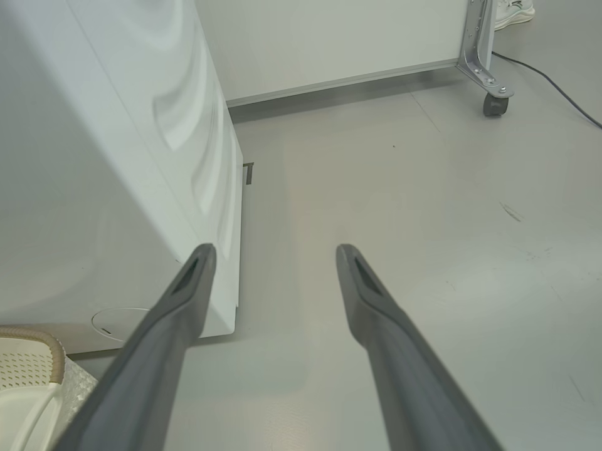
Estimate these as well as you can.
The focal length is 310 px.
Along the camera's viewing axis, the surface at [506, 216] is 20.0in out.
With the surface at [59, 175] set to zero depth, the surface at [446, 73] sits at 27.0in.
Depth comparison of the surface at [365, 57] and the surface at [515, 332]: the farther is the surface at [365, 57].
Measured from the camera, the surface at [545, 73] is 32.4in away.
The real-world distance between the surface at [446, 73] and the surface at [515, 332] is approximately 29.0in.
